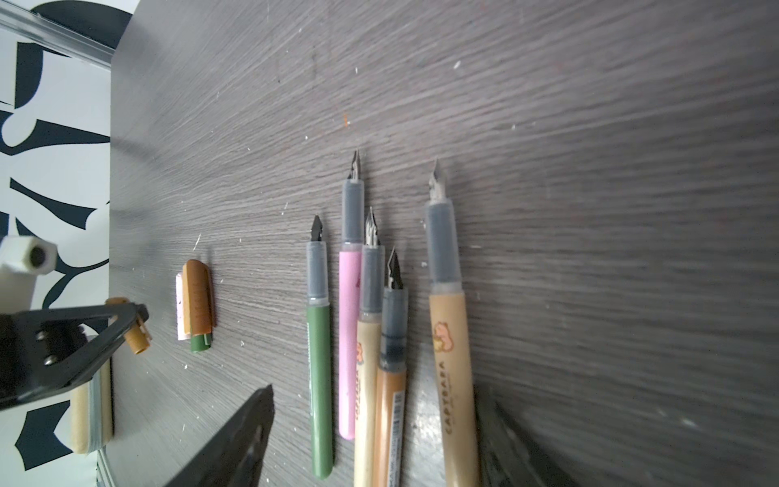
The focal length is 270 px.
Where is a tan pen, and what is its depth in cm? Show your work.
Location: (447, 296)
Opposite edges: (431, 326), (467, 323)
Span in pixels = sqrt((467 - 431)**2 + (326 - 323)**2) = 36 px
Actual span ~ 1.2 cm
Distance from the camera = focal length * actual span / span in pixels = 270 * 1.2 / 36 = 9.0 cm
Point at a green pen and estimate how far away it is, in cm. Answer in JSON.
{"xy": [317, 313], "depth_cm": 13.9}
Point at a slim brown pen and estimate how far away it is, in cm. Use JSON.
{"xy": [390, 381], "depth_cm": 10.9}
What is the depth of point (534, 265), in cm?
8.7
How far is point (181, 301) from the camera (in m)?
0.243
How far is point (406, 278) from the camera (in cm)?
11.7
